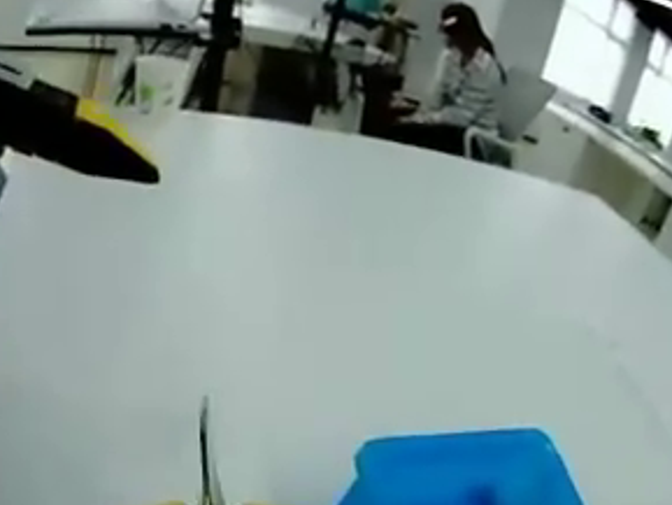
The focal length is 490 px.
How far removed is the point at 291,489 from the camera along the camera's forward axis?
0.228 m

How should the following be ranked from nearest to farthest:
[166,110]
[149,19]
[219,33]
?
[166,110], [149,19], [219,33]

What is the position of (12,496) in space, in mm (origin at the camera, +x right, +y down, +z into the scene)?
(-138, 112, 164)

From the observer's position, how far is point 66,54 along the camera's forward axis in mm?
3174

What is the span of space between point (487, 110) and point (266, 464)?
213.1 cm

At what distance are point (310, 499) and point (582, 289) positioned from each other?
19.09 inches

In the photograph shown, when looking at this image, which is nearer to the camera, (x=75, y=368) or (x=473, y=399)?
(x=75, y=368)

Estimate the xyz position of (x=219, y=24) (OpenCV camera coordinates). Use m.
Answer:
(-0.183, -0.400, 0.774)

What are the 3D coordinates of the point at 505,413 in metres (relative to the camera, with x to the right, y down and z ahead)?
(0.129, 0.113, 0.333)

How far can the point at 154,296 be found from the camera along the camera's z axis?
31.3 centimetres

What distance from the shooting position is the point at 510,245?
0.600 metres

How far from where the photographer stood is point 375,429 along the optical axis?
28.2cm

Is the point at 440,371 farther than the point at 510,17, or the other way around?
the point at 510,17

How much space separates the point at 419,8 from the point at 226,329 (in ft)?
14.984

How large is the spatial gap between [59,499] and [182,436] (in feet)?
0.240

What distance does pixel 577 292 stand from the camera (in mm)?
564

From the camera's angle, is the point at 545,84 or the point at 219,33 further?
the point at 545,84

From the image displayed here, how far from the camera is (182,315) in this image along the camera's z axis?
0.307m

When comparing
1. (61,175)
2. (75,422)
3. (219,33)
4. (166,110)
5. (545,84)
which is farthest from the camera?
(545,84)

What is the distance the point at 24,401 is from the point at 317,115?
2246 millimetres

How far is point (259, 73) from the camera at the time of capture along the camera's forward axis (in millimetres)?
2664

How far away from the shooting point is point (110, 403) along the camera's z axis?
22.9cm

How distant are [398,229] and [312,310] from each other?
199 mm
